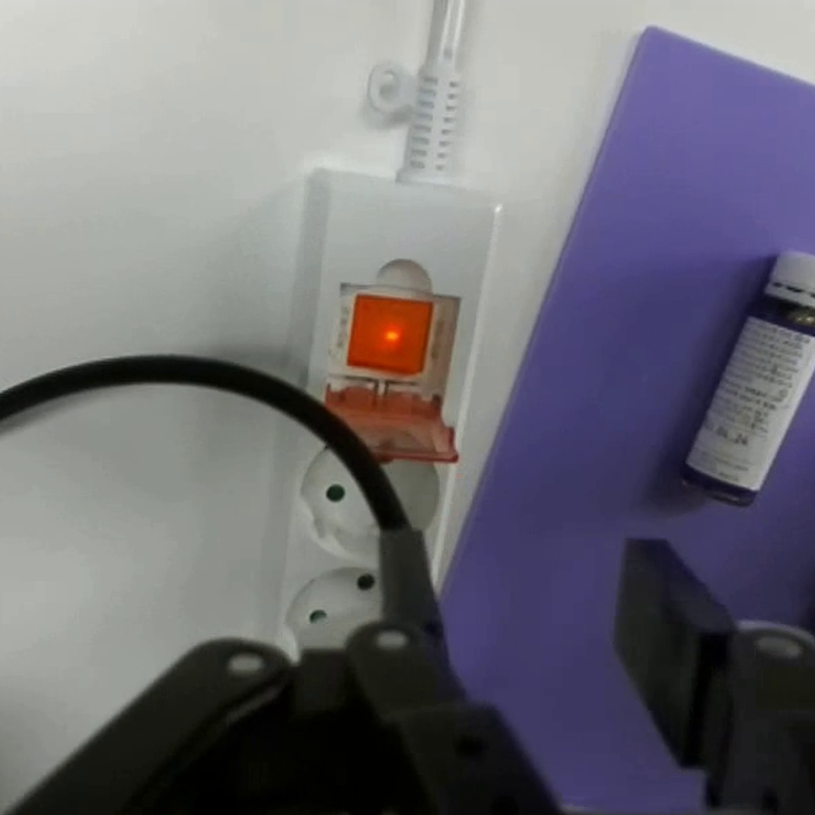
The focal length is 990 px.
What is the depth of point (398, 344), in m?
0.27
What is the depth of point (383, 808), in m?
0.11
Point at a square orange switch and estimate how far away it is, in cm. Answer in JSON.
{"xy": [392, 320], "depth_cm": 26.8}
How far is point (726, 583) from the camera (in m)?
0.35
